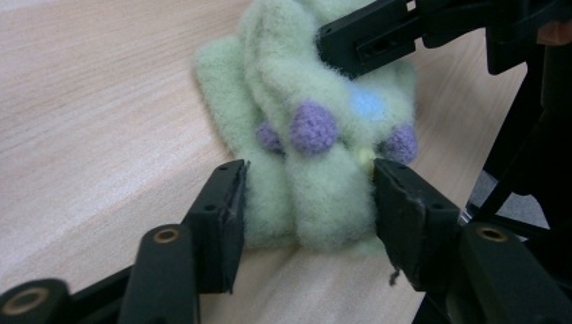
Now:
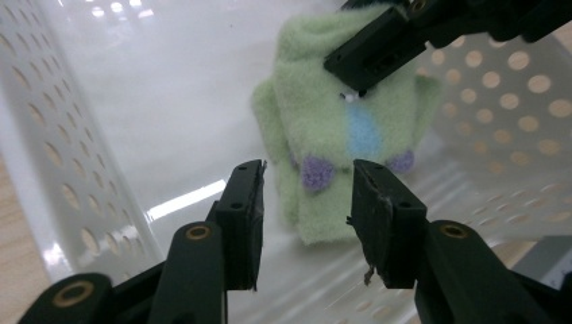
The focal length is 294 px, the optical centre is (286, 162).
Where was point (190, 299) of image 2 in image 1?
on the gripper
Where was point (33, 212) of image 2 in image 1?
out of view
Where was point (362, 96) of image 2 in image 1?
moved
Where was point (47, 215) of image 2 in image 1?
out of view
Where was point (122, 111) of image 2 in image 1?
out of view
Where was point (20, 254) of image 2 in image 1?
out of view
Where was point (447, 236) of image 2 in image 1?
on the gripper
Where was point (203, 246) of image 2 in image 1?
on the gripper
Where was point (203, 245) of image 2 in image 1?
on the gripper
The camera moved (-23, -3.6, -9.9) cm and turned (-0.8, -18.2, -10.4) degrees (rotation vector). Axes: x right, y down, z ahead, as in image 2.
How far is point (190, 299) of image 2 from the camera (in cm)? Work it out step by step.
Same point in image 1: it moves with the camera, so can't triangulate
Depth ≈ 5.0 cm
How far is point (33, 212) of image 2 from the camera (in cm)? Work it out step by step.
Same point in image 1: out of view, so can't triangulate
Depth ≈ 7.5 cm
